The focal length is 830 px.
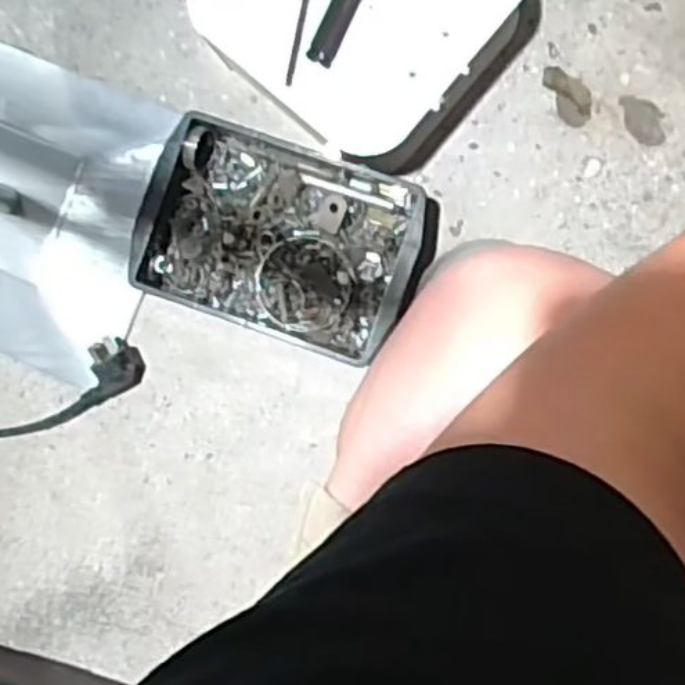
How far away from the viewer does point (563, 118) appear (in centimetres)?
79.0

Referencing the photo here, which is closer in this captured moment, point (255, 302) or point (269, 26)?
point (269, 26)

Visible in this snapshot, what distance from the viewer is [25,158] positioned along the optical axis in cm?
83.9

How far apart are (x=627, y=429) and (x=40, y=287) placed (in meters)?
0.76

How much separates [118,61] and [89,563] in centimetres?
51.9

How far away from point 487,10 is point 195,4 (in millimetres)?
258

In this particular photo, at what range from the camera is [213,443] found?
0.85 metres

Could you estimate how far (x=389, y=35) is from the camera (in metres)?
0.70

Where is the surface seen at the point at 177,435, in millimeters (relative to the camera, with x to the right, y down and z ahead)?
(-167, 93, 858)

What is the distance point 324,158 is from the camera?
2.527 ft

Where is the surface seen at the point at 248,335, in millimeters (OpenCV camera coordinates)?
(-93, -8, 831)

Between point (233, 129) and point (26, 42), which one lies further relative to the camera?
point (26, 42)

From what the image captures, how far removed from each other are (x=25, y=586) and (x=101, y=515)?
4.26 inches

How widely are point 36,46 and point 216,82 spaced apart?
19.6cm

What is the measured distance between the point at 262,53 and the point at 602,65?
335mm

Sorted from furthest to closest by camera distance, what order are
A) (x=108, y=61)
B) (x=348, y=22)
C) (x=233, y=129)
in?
(x=108, y=61) > (x=233, y=129) > (x=348, y=22)

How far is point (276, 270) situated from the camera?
776 mm

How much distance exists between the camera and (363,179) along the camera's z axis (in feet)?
2.52

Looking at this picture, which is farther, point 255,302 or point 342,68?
point 255,302

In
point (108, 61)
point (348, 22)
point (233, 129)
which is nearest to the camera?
point (348, 22)

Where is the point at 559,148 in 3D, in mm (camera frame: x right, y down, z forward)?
(213, -190, 795)

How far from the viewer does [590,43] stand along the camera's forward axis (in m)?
0.79

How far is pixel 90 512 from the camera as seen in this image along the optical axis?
2.816 feet
